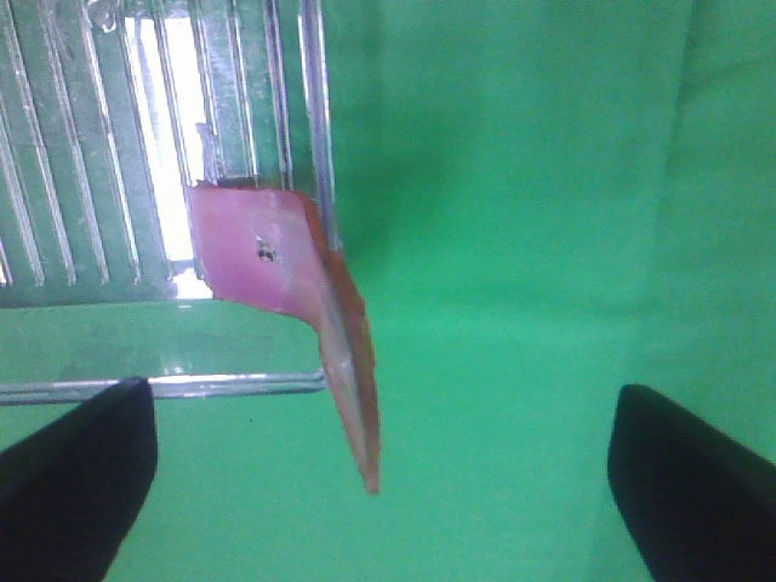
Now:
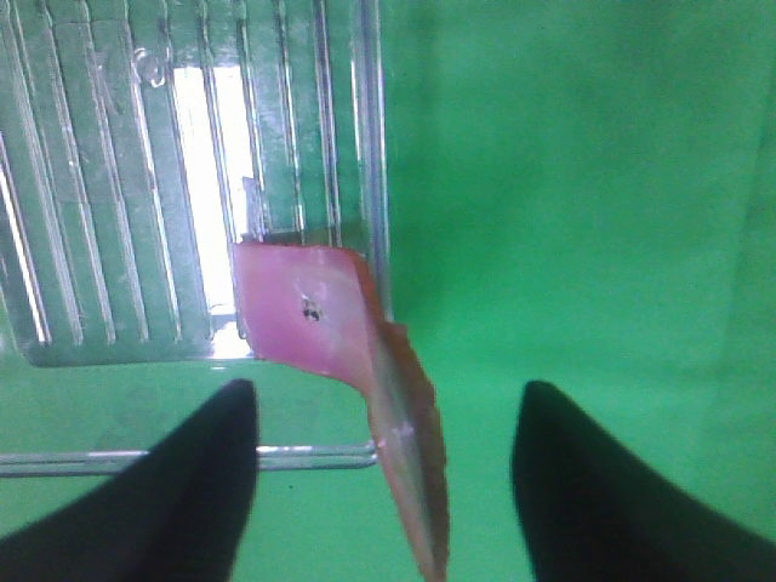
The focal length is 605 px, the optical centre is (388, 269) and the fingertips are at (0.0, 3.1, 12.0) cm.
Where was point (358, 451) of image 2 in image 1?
[310, 378]
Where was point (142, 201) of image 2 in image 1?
[98, 145]
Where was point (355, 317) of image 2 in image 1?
[307, 256]
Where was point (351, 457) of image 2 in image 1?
[303, 383]
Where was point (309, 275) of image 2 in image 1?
[263, 218]
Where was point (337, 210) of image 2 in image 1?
[289, 155]
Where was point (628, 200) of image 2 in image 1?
[560, 149]
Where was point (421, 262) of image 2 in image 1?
[368, 205]
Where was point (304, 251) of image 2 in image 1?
[257, 194]
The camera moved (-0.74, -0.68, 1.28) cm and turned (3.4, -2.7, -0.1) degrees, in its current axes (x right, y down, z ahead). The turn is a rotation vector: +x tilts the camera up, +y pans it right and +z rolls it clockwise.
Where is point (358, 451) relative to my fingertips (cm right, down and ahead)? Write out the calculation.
In image 1: (310, 378)
Lens distortion: small
Corrected for the turn = (310, 378) rotated by (-3.4, 2.7, 0.1) degrees = (338, 415)
Parallax in y = 415 - 451 = -36 px
Pixels from centre = 415 - 269 = 146 px
Depth = (focal length * move down - pixels from centre * move ahead) / parallax = (605 * (-0.68) - 146 * 1.28) / (-36) = (-411.4 - 186.88) / (-36) = -598.28 / (-36) = 16.6 cm
Right of the camera = (x - centre x) * depth / focal length = (358 - 388) * 16.6 / 605 = -0.8 cm
Down from the camera = (y - centre y) * depth / focal length = (451 - 269) * 16.6 / 605 = 5.0 cm
From the fingertips = (right, down, depth) - fingertips = (-0.8, 5.0, 16.6) - (0.0, 3.1, 12.0) = (-0.8, 1.9, 4.6) cm
Would the fingertips close on that exact spot? no
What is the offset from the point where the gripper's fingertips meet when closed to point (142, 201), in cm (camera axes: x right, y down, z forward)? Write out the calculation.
In image 1: (98, 145)
Lens distortion: small
Corrected for the turn = (98, 145) rotated by (-3.4, 2.7, 0.1) degrees = (135, 184)
Parallax in y = 184 - 201 = -17 px
Pixels from centre = 184 - 269 = -85 px
Depth = (focal length * move down - pixels from centre * move ahead) / parallax = (605 * (-0.68) - (-85) * 1.28) / (-17) = (-411.4 - (-108.8)) / (-17) = -302.6 / (-17) = 17.8 cm
Right of the camera = (x - centre x) * depth / focal length = (142 - 388) * 17.8 / 605 = -7.2 cm
Down from the camera = (y - centre y) * depth / focal length = (201 - 269) * 17.8 / 605 = -2.0 cm
From the fingertips = (right, down, depth) - fingertips = (-7.2, -2.0, 17.8) - (0.0, 3.1, 12.0) = (-7.2, -5.1, 5.8) cm
Would the fingertips close on that exact spot? no
